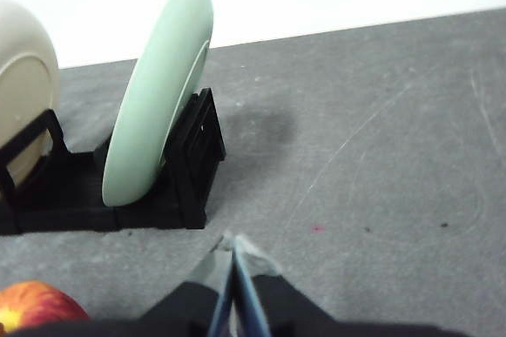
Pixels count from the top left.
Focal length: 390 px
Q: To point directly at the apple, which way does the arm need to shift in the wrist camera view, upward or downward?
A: Go down.
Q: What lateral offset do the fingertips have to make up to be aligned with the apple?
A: 10.8 cm to the left.
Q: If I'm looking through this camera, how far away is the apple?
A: The camera is 20.8 cm from the apple.
